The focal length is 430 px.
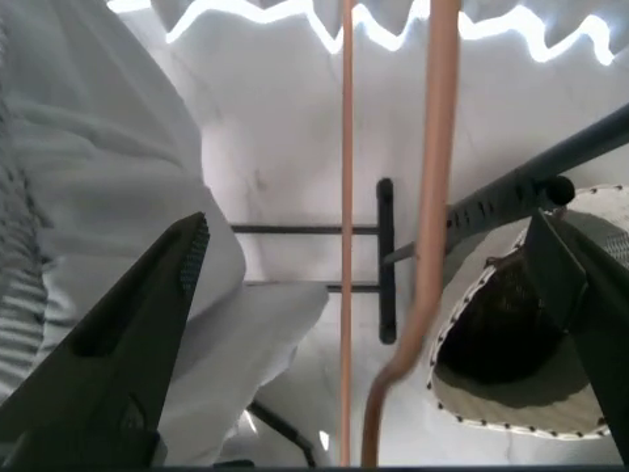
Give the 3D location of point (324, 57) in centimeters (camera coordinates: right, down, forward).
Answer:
(2.8, -48.6, 113.9)

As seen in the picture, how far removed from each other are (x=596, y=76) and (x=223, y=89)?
1.05 metres

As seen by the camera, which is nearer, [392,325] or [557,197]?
[557,197]

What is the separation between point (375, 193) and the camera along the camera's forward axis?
108.7cm

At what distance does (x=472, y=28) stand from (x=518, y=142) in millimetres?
345

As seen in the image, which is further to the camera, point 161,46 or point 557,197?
point 161,46

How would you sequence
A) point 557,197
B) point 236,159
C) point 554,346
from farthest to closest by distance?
point 236,159 → point 554,346 → point 557,197

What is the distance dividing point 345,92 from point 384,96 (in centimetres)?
10.8

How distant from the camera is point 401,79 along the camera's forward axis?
113.8cm

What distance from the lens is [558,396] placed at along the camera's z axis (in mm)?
724

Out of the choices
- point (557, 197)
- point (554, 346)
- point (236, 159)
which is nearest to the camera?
point (557, 197)

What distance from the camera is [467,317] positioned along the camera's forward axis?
1.02 m

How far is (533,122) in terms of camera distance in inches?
44.51

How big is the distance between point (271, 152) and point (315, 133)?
0.12 meters

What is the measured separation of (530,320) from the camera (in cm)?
100.3

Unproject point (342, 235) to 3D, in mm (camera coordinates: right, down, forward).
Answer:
(71, -3, 1052)

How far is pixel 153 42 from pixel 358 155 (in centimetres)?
61.6

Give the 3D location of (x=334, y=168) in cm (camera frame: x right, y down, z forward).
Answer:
(5.4, -17.6, 109.4)

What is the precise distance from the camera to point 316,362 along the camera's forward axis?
1.03 meters

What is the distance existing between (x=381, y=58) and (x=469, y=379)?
84.8cm

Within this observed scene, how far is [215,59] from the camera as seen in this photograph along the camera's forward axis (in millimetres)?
1125

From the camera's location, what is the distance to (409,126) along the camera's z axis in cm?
111.8
